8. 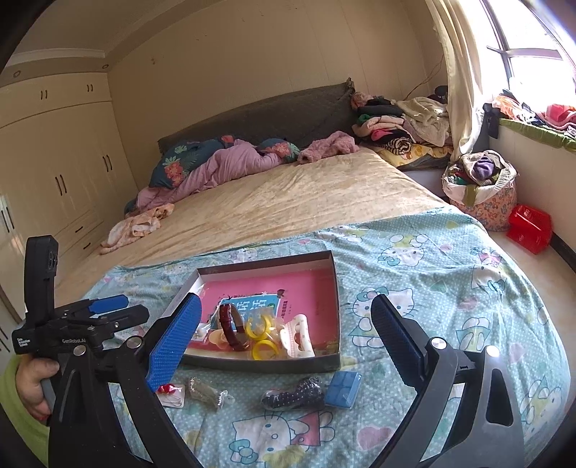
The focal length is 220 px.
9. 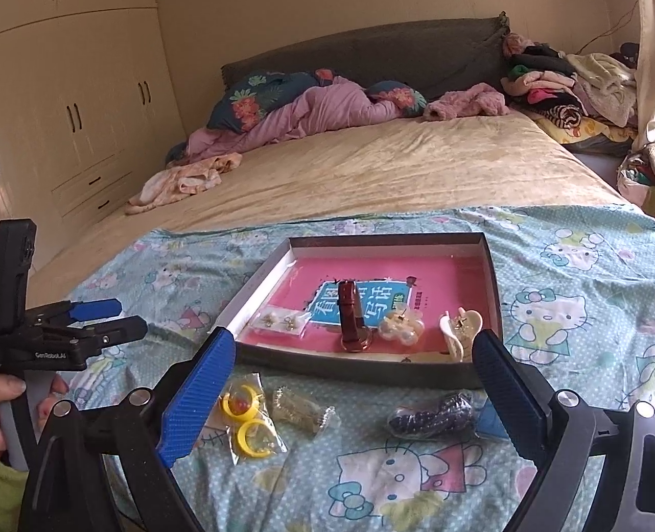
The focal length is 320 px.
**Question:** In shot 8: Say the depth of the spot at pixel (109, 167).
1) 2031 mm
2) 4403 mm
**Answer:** 1

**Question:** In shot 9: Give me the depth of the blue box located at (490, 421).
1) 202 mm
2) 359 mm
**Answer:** 1

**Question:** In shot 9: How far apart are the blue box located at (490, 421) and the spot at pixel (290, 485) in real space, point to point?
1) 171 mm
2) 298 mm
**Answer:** 1

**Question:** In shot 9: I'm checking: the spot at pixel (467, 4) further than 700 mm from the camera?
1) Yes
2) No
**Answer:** 1

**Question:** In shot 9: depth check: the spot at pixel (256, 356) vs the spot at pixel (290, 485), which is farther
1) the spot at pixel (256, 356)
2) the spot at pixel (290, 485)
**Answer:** 1

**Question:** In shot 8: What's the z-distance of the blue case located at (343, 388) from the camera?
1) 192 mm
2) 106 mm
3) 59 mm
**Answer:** 1

